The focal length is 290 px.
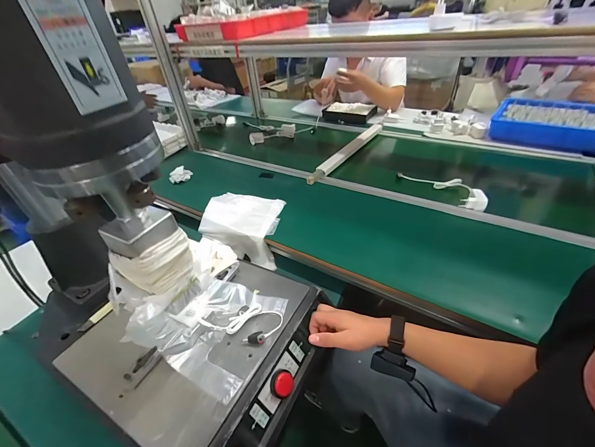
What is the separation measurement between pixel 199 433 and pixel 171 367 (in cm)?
12.1

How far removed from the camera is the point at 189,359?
1.628ft

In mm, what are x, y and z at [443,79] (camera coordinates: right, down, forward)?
(1144, -1126, 2260)

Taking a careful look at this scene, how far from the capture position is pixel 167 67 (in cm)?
105.3

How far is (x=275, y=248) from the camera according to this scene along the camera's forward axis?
76.1 cm

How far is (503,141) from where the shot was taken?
0.999 metres

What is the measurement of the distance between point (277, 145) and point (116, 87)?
0.986 metres

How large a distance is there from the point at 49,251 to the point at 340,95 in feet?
4.208

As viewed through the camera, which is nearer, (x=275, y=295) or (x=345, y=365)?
(x=275, y=295)

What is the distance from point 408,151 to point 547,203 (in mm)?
514

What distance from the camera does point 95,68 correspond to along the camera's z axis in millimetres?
275

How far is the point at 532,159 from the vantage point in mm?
957

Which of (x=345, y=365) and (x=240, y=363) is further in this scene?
(x=345, y=365)

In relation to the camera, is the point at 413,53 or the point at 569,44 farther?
the point at 413,53

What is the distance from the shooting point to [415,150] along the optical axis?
3.639ft

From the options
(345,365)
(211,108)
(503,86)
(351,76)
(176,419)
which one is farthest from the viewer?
(211,108)

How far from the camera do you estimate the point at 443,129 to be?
1133 millimetres

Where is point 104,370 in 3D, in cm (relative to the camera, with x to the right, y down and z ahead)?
(-33.1, 25.2, 49.6)

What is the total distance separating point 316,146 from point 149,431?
41.27 inches

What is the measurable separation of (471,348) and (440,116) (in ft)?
3.330

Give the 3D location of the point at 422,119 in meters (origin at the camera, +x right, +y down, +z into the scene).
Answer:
(0.533, -0.440, 1.226)

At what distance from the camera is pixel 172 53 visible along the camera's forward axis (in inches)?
41.25

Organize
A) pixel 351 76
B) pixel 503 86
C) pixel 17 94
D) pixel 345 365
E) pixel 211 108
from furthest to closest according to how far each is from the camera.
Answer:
pixel 211 108 > pixel 503 86 > pixel 351 76 > pixel 345 365 > pixel 17 94
